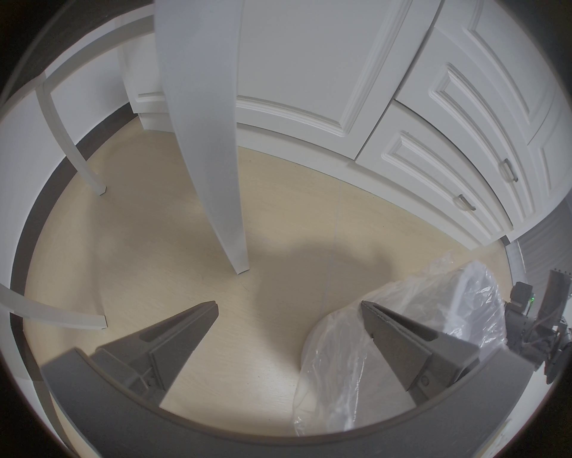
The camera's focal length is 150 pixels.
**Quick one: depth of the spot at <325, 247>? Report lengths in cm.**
approx. 33.2 centimeters

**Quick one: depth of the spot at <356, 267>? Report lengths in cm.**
approx. 32.4 centimeters

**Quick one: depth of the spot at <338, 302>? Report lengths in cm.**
approx. 28.2 centimeters

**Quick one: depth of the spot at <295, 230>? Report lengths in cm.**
approx. 33.7 centimeters

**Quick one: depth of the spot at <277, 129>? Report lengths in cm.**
approx. 35.3 centimeters

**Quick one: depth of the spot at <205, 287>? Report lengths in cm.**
approx. 24.8 centimeters

